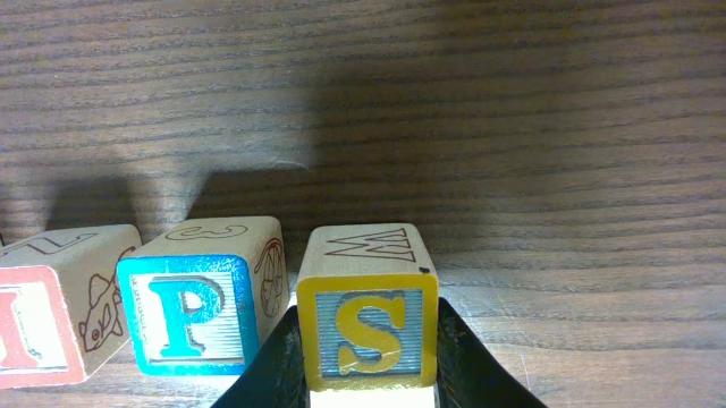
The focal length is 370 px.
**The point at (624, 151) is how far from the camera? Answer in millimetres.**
About 99 millimetres

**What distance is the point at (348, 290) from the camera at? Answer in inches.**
About 3.1 inches

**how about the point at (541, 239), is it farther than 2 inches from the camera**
Yes

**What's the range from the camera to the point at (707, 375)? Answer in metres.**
About 0.114 metres

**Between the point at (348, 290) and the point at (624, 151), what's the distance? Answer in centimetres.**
About 8.4 centimetres

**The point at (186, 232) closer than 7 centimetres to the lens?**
No

